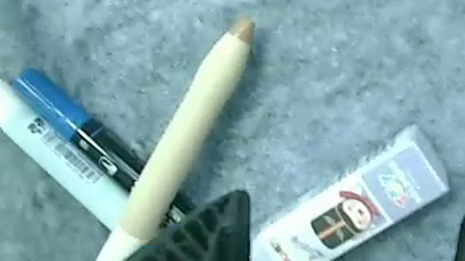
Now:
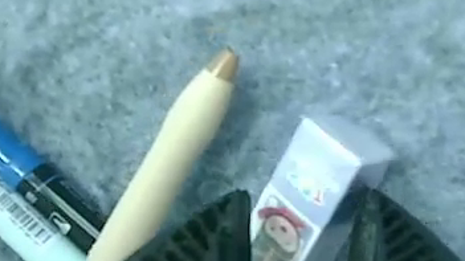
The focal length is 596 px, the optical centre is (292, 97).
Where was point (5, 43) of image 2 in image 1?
[65, 19]
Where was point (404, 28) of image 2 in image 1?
[390, 22]
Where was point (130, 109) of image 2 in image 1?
[167, 79]
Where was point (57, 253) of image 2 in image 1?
[105, 191]
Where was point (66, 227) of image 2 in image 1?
[113, 169]
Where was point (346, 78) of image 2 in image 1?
[343, 60]
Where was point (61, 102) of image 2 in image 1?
[109, 71]
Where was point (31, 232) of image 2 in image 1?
[83, 174]
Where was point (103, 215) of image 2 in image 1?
[141, 163]
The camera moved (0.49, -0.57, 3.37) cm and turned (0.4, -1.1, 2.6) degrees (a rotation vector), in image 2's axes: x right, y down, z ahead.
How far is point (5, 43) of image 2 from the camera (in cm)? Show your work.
Same point in image 1: (65, 19)
Lens distortion: small
With the camera's turn undone = (65, 19) rotated by (-0.4, 1.1, -2.6) degrees = (75, 34)
Parallax in x = 75 - 5 = 70 px
Pixels from centre = 75 - 292 = -217 px
Depth = (focal length * move right - pixels from centre * move ahead) / parallax = (596 * 0.49 - (-217) * 3.37) / 70 = (292.04 - (-731.29)) / 70 = 1023.33 / 70 = 14.6 cm
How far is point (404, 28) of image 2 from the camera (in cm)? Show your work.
Same point in image 1: (390, 22)
Lens distortion: small
With the camera's turn undone = (390, 22) rotated by (-0.4, 1.1, -2.6) degrees = (398, 21)
Parallax in y = 21 - 28 = -7 px, too small to triangulate
Depth by eye ≈ 12.3 cm
